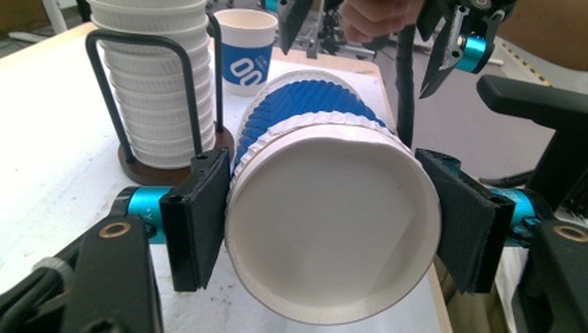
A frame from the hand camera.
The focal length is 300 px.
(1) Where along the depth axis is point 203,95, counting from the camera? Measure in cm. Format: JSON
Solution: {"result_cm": 24.7}
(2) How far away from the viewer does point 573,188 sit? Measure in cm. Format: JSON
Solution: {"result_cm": 42.5}
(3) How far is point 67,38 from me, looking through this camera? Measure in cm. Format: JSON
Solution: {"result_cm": 48.9}
